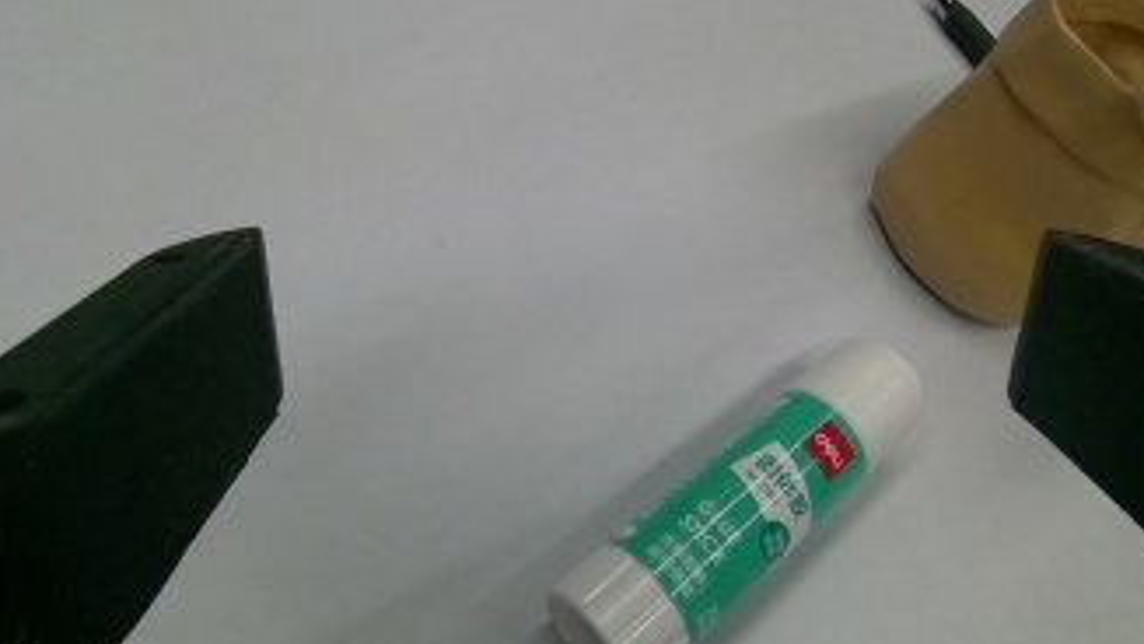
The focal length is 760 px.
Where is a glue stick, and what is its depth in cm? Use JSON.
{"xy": [641, 600], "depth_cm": 13.6}
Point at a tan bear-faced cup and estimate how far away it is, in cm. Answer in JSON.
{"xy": [1033, 152], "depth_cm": 18.8}
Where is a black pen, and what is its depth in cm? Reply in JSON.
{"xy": [967, 33], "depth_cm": 30.4}
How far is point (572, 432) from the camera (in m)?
0.18
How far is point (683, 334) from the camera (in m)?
0.20
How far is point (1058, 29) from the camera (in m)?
0.18
